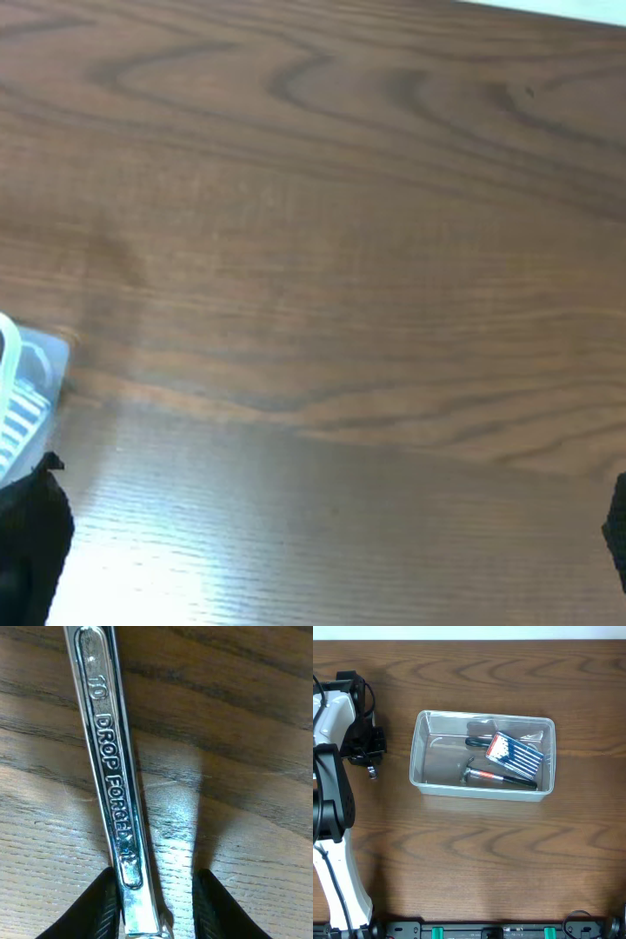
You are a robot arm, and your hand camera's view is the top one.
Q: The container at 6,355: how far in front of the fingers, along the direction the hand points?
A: 20.1 cm.
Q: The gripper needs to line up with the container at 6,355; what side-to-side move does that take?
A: Left: 18.4 cm.
